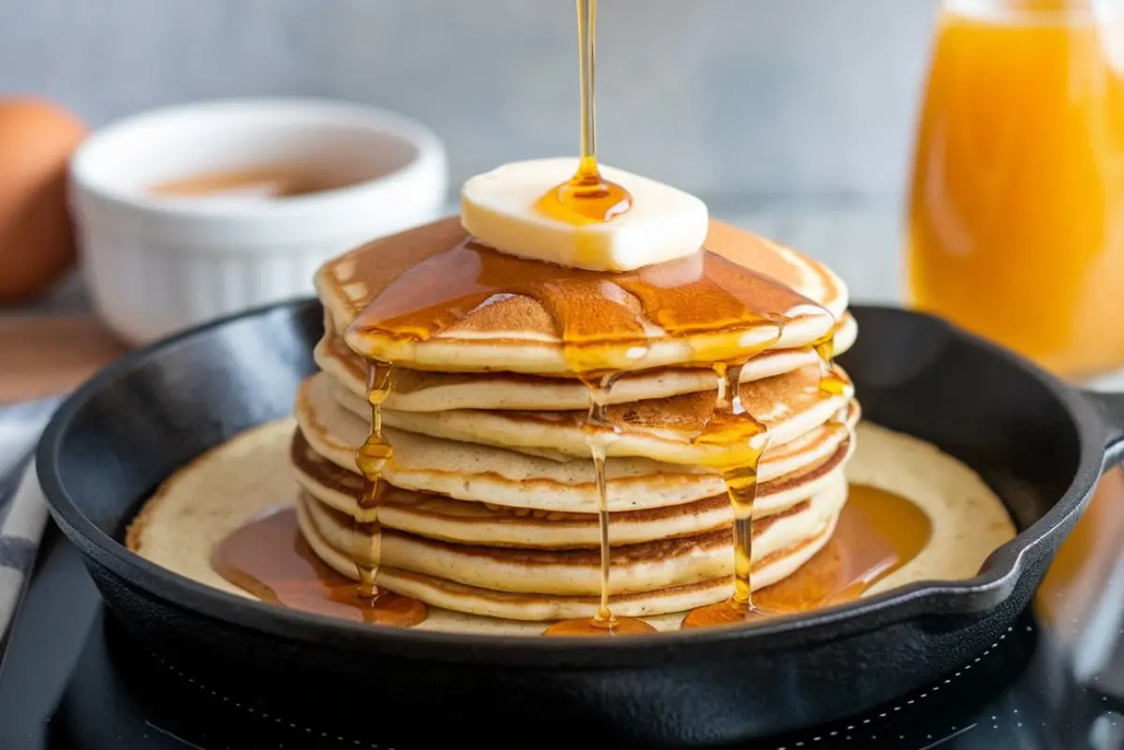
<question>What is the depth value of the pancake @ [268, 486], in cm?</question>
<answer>50.7 cm</answer>
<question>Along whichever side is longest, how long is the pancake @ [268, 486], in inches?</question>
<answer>8.0 in</answer>
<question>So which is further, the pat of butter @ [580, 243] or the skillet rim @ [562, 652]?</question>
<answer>the pat of butter</answer>
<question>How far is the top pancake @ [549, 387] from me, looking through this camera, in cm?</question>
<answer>42.1 cm</answer>
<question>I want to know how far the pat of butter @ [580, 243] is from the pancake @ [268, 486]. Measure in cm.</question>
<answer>11.9 cm</answer>
